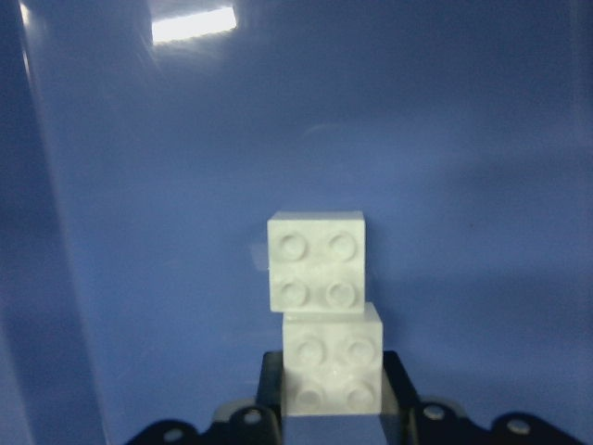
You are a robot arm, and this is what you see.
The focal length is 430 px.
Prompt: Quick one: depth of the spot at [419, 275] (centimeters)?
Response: 16.1cm

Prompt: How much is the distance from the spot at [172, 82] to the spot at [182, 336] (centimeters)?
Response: 10.0cm

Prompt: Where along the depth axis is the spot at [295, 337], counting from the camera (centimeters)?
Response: 14.0cm

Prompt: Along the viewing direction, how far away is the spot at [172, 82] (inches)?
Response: 6.2in

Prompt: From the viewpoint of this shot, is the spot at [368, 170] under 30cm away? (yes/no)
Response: yes

